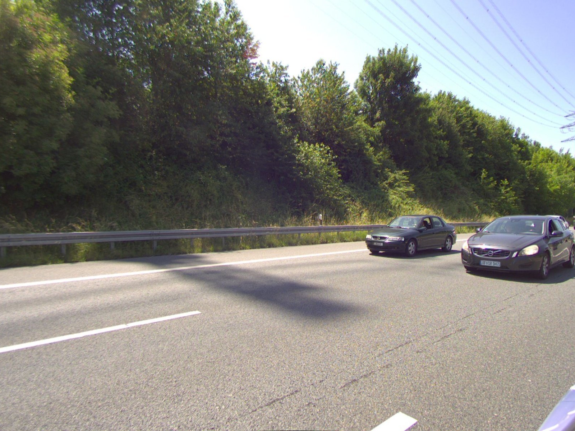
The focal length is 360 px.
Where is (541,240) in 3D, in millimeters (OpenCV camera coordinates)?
(5881, 554, 8109)

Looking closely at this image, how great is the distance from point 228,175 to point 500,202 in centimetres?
3864

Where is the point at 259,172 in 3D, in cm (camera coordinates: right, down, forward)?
(-190, -279, 2431)

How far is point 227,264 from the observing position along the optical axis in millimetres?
9837

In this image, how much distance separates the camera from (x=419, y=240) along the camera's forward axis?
12294 mm

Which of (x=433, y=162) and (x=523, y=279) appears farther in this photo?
(x=433, y=162)

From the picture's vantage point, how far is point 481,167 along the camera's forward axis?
161ft

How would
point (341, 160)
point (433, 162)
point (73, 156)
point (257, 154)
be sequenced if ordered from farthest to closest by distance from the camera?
point (433, 162) → point (341, 160) → point (257, 154) → point (73, 156)

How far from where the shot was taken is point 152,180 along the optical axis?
17.7 metres

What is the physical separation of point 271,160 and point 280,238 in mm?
7794

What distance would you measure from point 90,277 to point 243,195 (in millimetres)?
13442

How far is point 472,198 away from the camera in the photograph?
40.2m

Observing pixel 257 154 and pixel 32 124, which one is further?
pixel 257 154

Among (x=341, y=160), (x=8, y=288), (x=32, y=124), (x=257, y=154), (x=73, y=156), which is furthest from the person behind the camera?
(x=341, y=160)

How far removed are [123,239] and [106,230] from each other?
72 centimetres

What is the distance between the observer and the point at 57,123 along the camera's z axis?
505 inches

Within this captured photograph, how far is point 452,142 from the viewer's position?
44.1 metres

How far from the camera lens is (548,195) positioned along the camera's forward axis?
51442 millimetres

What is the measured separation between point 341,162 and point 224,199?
13136 mm

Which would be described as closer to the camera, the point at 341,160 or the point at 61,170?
the point at 61,170

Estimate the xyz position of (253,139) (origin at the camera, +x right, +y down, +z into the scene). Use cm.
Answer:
(-225, -492, 2384)

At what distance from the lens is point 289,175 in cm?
2129

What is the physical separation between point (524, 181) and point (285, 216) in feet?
146
